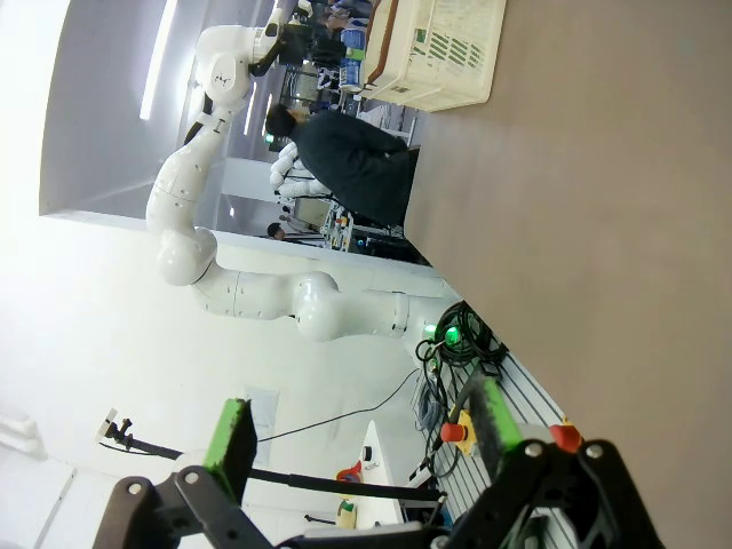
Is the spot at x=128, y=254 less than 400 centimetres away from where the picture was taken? yes
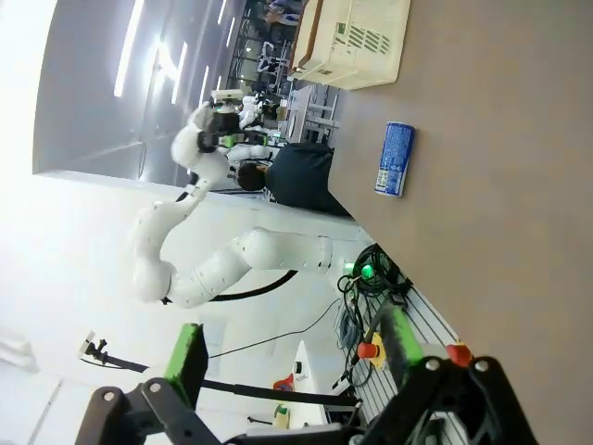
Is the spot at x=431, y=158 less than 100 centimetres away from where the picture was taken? yes
